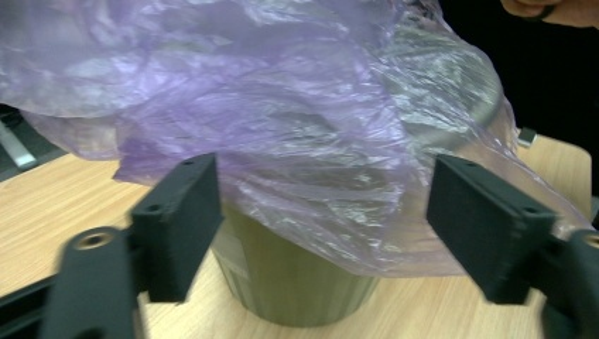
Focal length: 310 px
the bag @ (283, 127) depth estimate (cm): 10.7
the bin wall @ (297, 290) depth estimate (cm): 20.6
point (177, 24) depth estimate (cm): 15.3
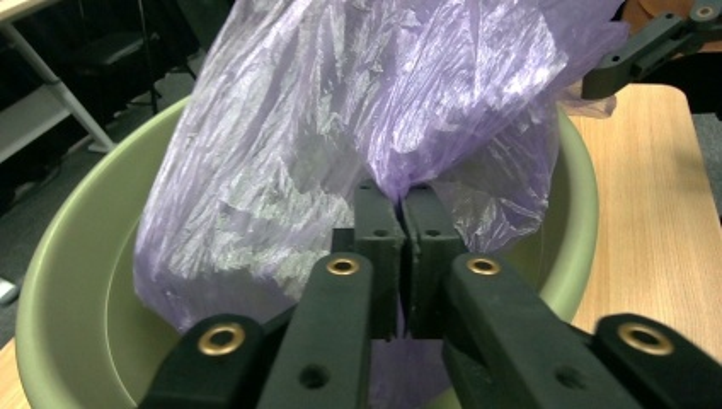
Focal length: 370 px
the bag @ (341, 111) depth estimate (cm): 11.6
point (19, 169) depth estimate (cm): 168.9
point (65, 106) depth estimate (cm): 165.2
